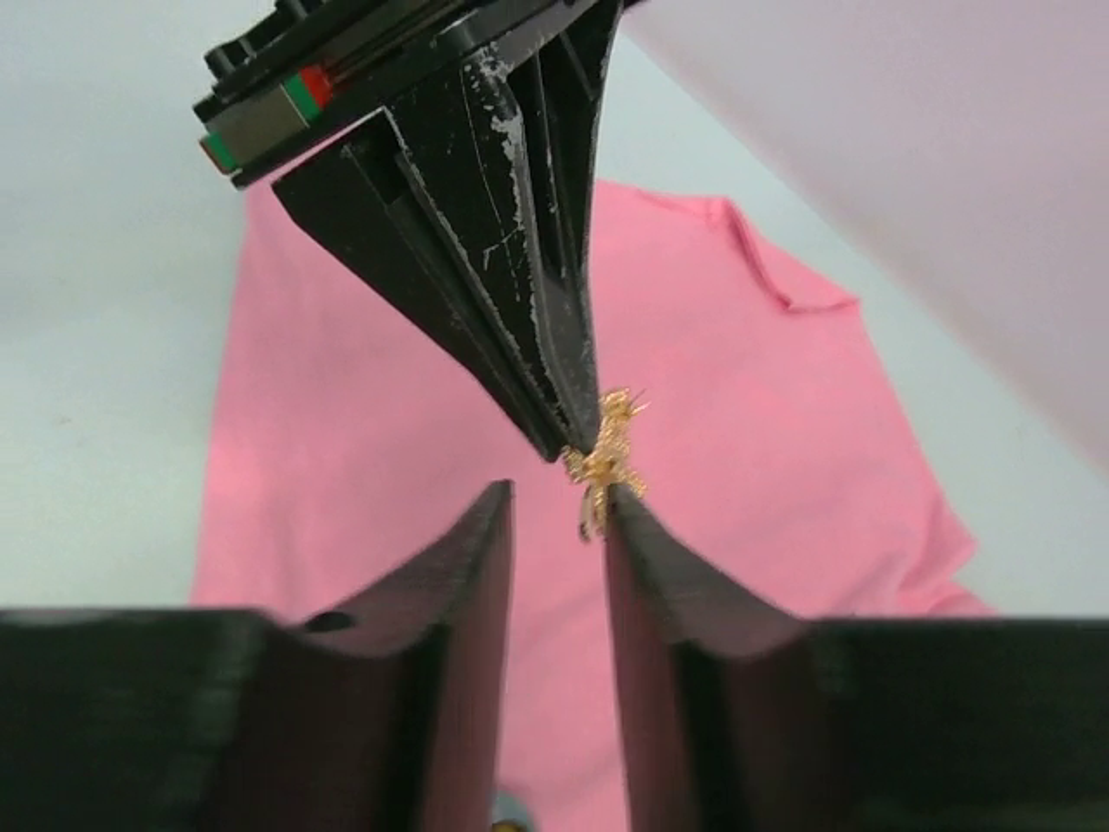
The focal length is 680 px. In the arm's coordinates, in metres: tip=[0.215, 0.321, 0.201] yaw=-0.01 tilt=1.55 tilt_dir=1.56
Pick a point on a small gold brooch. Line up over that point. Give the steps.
Small gold brooch: pixel (607, 455)
Going straight down, the gripper lands at: (434, 711)
Error right in the image ≈ 0.014 m
Error up in the image ≈ 0.016 m
Image right, in the arm's axes = (cos(yaw), sin(yaw)) = (cos(-0.01), sin(-0.01)) = (1.000, -0.010)
Image up, in the arm's axes = (-sin(yaw), cos(yaw)) = (0.010, 1.000)
Move = error right × image right + error up × image up = 0.014 × (1.000, -0.010) + 0.016 × (0.010, 1.000) = (0.014, 0.016) m
New position = tip + move = (0.215, 0.321) + (0.014, 0.016) = (0.229, 0.337) m
Distance to move = √(0.014² + 0.016²) = 0.021 m
Lined up before moving (within 0.02 m)? 0.021 ≥ 0.02, so no
